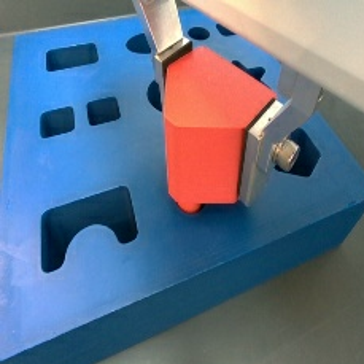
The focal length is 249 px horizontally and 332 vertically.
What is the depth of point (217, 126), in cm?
10.9
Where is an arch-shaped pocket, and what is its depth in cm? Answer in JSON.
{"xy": [88, 212], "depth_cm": 15.5}
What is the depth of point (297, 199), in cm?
15.7
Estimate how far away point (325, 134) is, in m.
0.19
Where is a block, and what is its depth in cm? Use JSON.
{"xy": [191, 263], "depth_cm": 13.2}
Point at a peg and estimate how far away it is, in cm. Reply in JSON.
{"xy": [212, 140], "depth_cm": 11.2}
